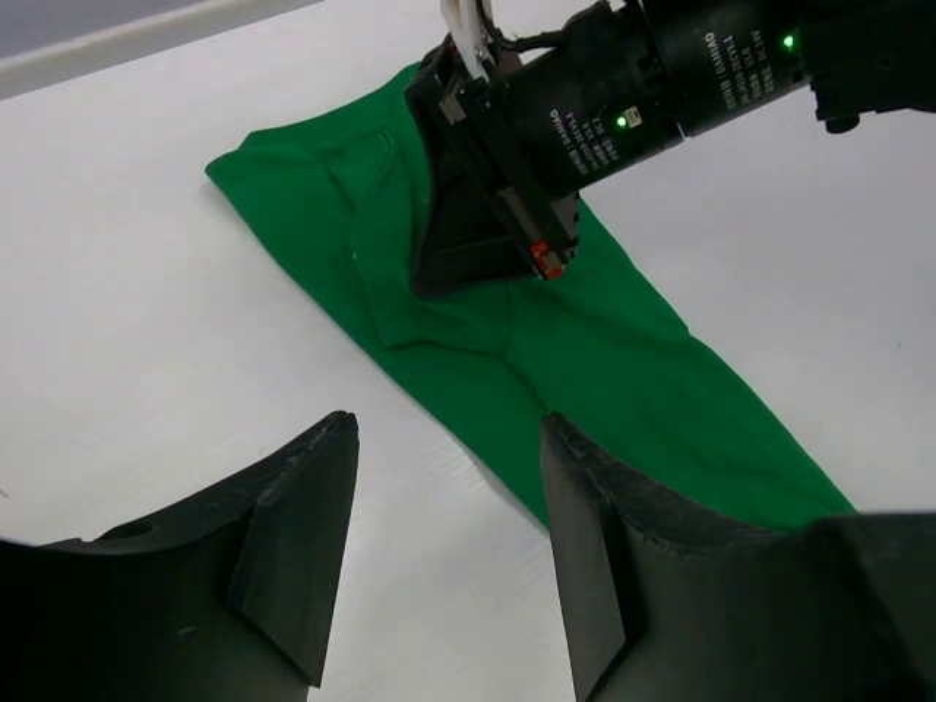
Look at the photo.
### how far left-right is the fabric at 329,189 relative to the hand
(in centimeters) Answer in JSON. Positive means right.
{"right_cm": -8.6}

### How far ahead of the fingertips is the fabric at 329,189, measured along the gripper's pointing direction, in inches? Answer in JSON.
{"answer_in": 9.4}

